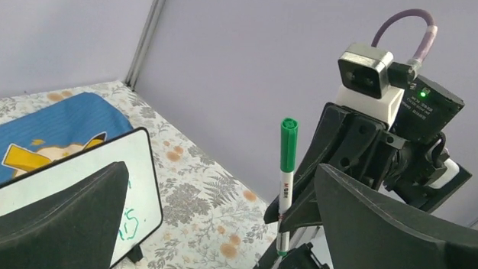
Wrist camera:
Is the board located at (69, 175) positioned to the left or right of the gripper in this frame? Left.
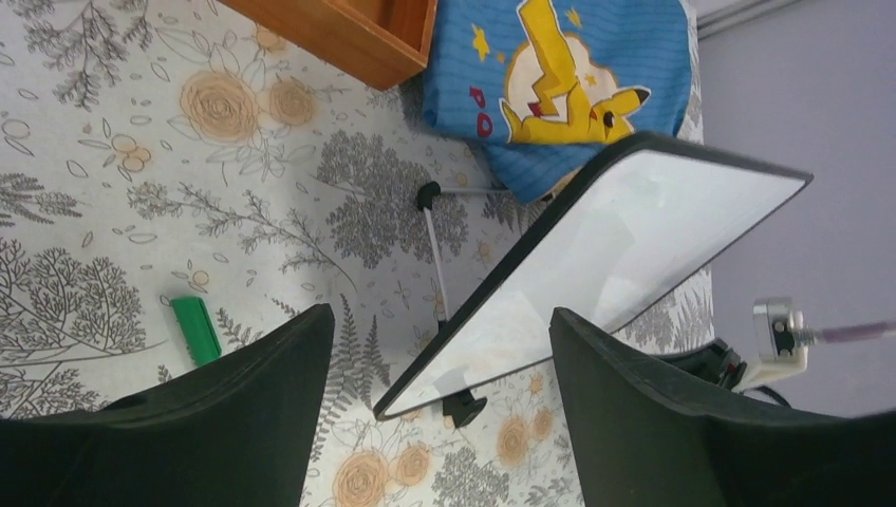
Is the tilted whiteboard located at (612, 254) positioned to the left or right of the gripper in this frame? Right.
